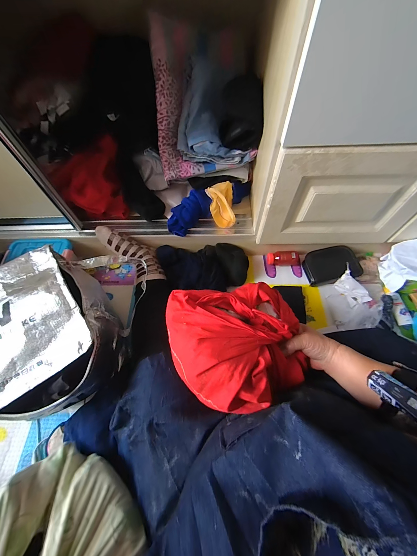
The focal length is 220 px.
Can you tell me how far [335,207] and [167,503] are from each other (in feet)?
2.264

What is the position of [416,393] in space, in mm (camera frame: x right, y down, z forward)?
(289, 160, 308)

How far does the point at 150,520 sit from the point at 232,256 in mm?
578

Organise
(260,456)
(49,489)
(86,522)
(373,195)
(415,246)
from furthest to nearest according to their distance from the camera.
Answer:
(415,246) > (373,195) > (49,489) > (86,522) > (260,456)

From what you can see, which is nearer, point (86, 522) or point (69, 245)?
point (86, 522)

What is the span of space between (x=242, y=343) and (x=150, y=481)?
28.3 centimetres

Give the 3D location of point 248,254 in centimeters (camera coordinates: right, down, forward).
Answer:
(13.5, -7.9, 75.5)

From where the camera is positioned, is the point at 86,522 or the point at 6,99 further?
the point at 6,99

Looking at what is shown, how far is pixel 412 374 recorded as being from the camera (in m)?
0.349

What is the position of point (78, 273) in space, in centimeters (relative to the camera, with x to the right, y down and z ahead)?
(-31.1, -1.0, 53.0)

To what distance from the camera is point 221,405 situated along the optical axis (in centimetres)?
34.6

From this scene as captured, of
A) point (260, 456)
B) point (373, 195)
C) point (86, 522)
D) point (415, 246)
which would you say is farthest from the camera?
point (415, 246)

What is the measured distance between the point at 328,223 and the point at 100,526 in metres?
0.785

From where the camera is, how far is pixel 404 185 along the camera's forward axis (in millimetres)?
501

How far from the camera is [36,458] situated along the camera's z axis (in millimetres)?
503

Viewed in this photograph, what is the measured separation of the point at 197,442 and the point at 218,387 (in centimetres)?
12.3

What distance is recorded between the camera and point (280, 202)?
53.4 centimetres

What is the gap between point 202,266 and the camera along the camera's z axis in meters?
0.645

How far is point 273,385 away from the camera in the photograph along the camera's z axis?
0.399m

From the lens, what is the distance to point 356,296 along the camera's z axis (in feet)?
2.108

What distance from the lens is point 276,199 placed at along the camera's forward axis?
526 mm

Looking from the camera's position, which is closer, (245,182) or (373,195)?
(373,195)

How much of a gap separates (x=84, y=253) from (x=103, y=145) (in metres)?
0.333
